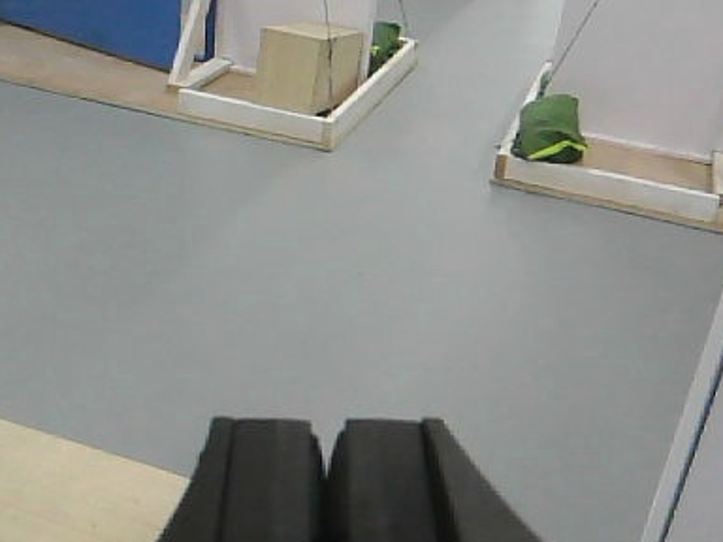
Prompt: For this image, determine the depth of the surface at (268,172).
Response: 264.5 centimetres

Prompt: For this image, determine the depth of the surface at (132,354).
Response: 179.0 centimetres

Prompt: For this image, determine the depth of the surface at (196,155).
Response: 269.7 centimetres

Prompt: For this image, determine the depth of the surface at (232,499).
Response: 9.2 centimetres

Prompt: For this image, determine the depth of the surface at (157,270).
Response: 208.7 centimetres

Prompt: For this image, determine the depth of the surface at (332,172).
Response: 269.8 centimetres

